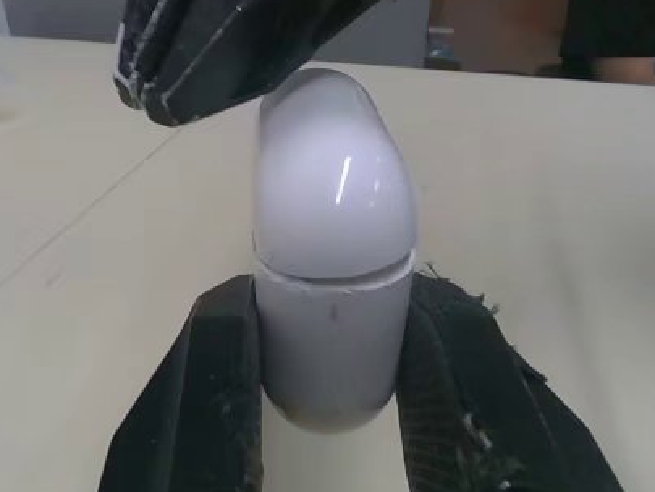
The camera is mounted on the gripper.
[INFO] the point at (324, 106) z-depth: 8.1 centimetres
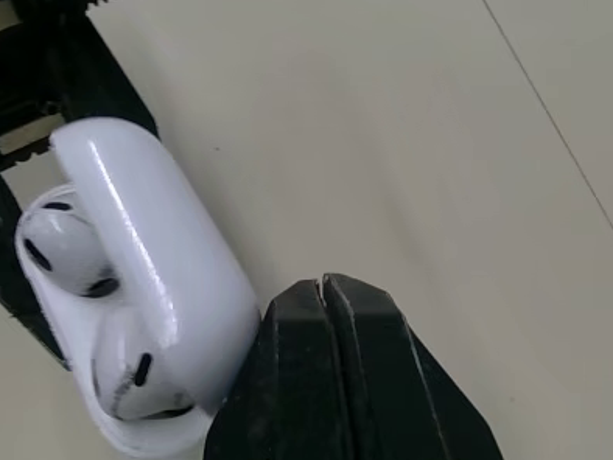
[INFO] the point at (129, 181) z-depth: 8.7 centimetres
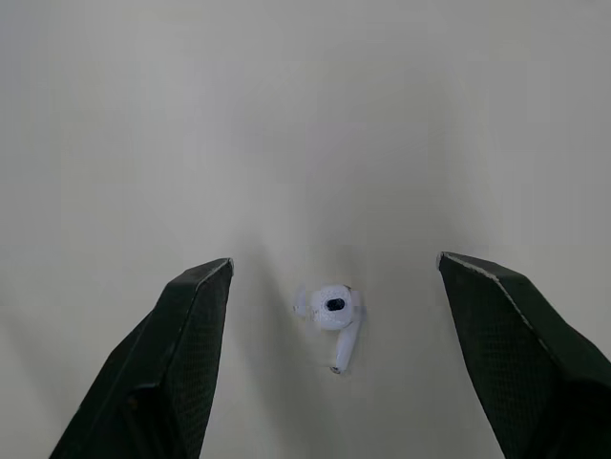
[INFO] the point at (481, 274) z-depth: 7.9 centimetres
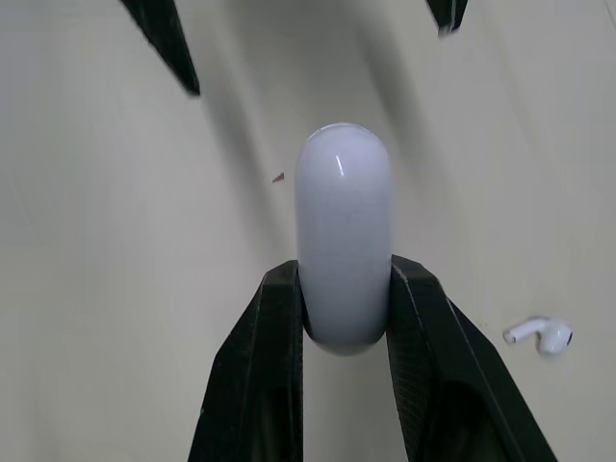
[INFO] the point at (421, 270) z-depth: 7.8 centimetres
